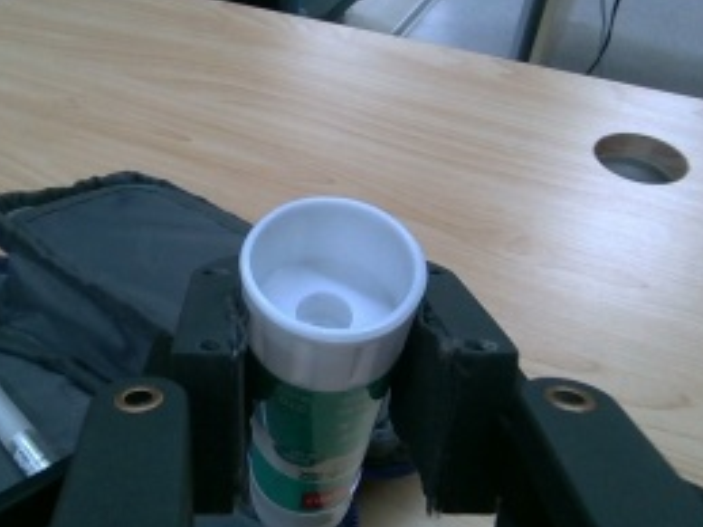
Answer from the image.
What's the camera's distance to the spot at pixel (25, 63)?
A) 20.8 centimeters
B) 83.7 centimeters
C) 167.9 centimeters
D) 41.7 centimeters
D
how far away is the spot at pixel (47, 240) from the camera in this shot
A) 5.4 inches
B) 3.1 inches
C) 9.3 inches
C
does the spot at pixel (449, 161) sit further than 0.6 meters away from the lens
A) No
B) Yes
A
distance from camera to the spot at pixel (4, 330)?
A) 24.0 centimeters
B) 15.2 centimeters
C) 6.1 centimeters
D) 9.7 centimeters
A
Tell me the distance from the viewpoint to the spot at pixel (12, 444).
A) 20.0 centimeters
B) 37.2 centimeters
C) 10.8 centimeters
A
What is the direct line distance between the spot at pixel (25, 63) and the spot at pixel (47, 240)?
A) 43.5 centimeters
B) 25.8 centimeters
B
